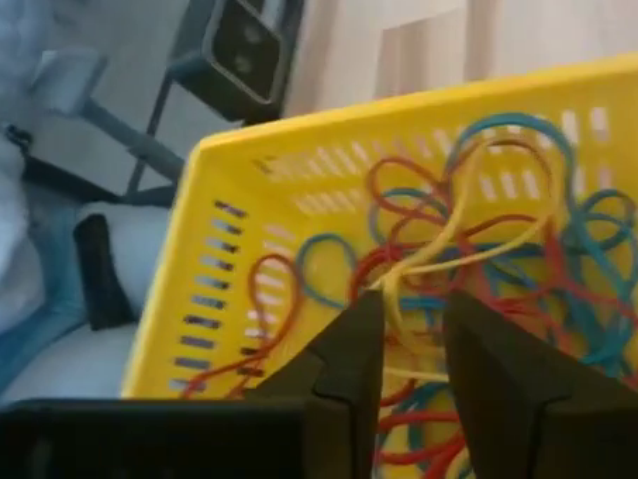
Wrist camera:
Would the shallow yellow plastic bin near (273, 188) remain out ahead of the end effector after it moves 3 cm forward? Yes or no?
yes
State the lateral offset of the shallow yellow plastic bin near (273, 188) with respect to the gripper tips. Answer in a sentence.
Relative to the jaws, the side-to-side position of the shallow yellow plastic bin near (273, 188) is 0.048 m left.
